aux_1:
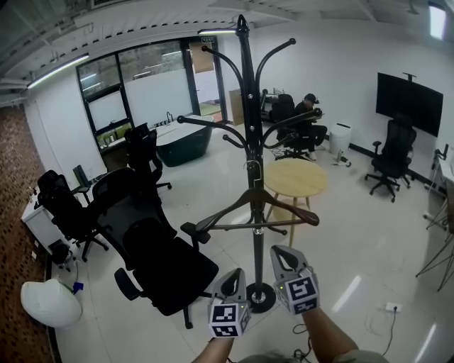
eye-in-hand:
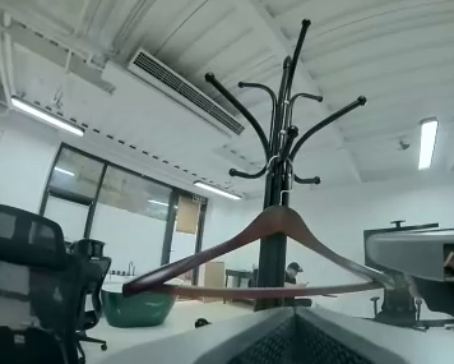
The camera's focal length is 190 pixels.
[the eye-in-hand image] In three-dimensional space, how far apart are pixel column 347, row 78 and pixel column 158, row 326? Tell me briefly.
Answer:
It comes to 18.1 feet.
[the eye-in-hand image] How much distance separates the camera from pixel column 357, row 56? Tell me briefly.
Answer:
Depth: 6.2 feet.
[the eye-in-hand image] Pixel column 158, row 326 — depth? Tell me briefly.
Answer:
The camera is 11.4 feet from pixel column 158, row 326.
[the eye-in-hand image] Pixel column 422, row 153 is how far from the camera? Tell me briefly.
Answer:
Its depth is about 7.5 feet.
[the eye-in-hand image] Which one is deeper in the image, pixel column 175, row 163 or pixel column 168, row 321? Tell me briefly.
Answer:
pixel column 175, row 163
